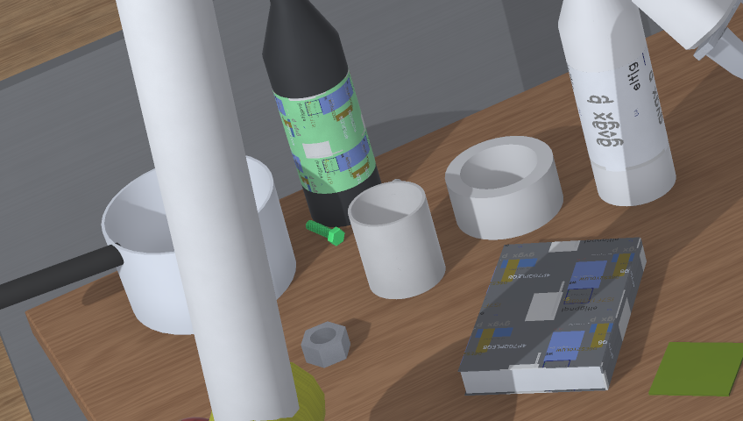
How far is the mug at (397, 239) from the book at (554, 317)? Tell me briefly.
Looks like 0.18 m.
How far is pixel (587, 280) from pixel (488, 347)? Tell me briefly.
Looks like 0.12 m.
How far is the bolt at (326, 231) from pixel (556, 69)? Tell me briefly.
Looks like 0.51 m.
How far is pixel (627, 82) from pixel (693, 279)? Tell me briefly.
Looks like 0.20 m.
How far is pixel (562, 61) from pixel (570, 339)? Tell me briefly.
Looks like 0.73 m.
